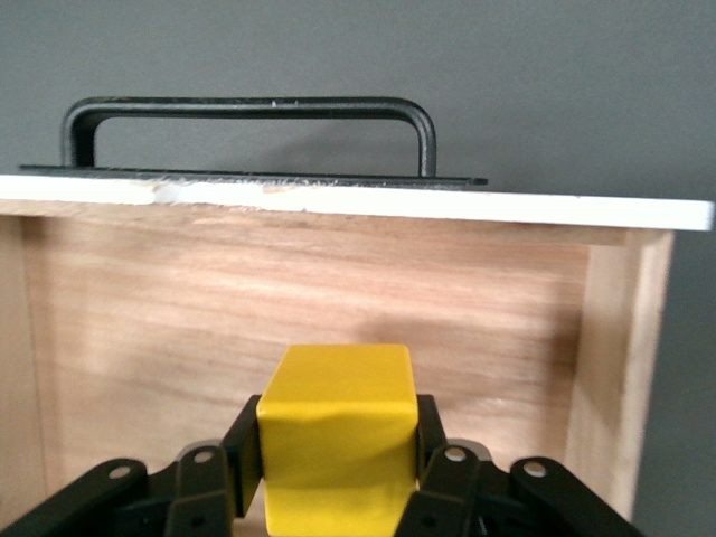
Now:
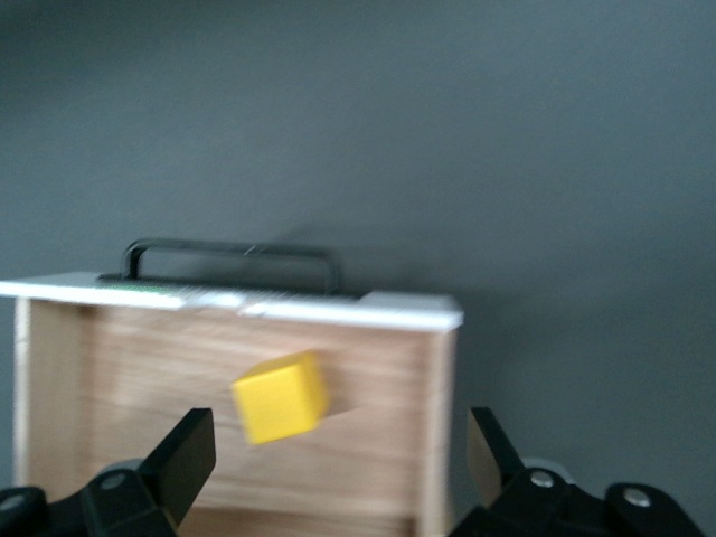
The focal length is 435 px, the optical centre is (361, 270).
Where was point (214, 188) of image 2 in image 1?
[221, 60]
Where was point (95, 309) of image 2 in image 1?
[42, 229]
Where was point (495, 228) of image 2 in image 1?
[653, 103]
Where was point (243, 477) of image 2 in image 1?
hidden
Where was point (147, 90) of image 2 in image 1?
out of view
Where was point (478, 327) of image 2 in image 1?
hidden
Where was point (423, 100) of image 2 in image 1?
out of view
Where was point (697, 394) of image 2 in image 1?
out of view
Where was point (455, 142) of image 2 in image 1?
out of view
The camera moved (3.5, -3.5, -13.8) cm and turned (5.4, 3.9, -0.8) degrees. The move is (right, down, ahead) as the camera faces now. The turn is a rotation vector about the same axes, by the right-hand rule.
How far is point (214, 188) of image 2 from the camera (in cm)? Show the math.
Same point in image 1: (221, 60)
Lens distortion: small
Without the rotation = (221, 60) rotated by (-5.4, -3.9, 0.8) degrees = (197, 102)
Parallax in y = 102 − 188 = -86 px
Pixels from centre = 102 − 270 = -168 px
Depth = (focal length × move down − pixels from centre × move ahead) ÷ parallax = (435 × (-3.5) − (-168) × (-13.8)) ÷ (-86) = (-1522.5 − 2318.4) ÷ (-86) = -3840.9 ÷ (-86) = 44.7 cm
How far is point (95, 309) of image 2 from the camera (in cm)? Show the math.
Same point in image 1: (42, 229)
Lens distortion: small
Without the rotation = (42, 229) rotated by (-5.4, -3.9, 0.8) degrees = (-4, 264)
Parallax in x = -4 − 95 = -99 px
Pixels from centre = -4 − 361 = -365 px
Depth = (focal length × move right − pixels from centre × move ahead) ÷ parallax = (435 × 3.5 − (-365) × (-13.8)) ÷ (-99) = (1522.5 − 5037) ÷ (-99) = -3514.5 ÷ (-99) = 35.5 cm
